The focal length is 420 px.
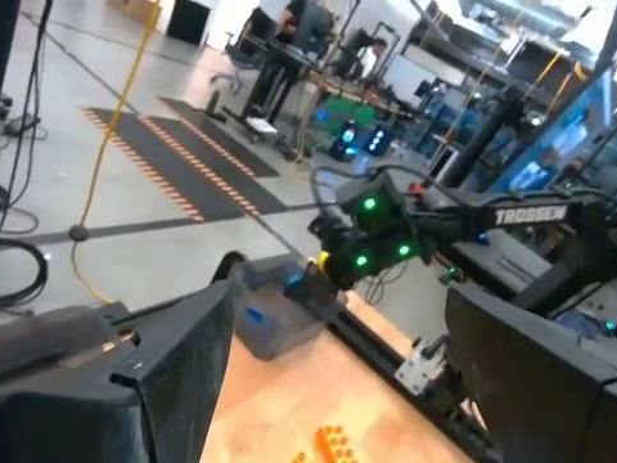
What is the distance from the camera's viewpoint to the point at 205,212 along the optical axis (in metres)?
2.664

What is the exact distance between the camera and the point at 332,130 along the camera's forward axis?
4.954 metres

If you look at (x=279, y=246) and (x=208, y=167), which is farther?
(x=208, y=167)

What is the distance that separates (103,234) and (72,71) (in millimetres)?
2339

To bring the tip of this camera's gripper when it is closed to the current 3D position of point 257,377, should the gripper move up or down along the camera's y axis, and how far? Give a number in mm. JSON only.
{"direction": "down", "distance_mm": 186}

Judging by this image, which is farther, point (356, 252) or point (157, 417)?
point (356, 252)

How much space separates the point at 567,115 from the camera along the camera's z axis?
1.039 m

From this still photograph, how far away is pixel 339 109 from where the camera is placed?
484.1cm

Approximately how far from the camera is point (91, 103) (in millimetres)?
3201

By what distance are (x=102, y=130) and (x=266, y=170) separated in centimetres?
143.8

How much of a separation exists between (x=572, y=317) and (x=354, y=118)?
407.1 centimetres

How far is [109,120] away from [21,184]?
1.268 m

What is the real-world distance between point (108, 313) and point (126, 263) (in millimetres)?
1505

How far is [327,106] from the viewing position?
4.733 m

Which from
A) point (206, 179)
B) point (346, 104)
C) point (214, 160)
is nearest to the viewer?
point (206, 179)

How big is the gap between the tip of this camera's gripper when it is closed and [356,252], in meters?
0.454

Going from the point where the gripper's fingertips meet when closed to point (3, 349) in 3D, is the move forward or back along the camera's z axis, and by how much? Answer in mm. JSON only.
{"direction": "forward", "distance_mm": 274}

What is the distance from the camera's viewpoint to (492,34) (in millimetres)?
4517

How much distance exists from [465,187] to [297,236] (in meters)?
1.912

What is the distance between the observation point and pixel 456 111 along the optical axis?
483.6cm

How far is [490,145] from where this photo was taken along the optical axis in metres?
1.185

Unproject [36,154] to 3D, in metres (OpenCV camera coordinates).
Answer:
(-1.528, -0.430, 2.293)

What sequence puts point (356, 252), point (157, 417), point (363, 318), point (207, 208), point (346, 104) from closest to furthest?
point (157, 417)
point (356, 252)
point (363, 318)
point (207, 208)
point (346, 104)

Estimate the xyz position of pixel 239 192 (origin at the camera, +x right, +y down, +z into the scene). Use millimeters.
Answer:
(-525, -298, 3167)

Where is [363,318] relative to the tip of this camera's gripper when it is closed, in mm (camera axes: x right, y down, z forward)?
(101, 155, 730)

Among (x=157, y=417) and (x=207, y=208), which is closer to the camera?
(x=157, y=417)

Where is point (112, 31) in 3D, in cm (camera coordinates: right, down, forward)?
(-241.7, -246.2, 506.2)
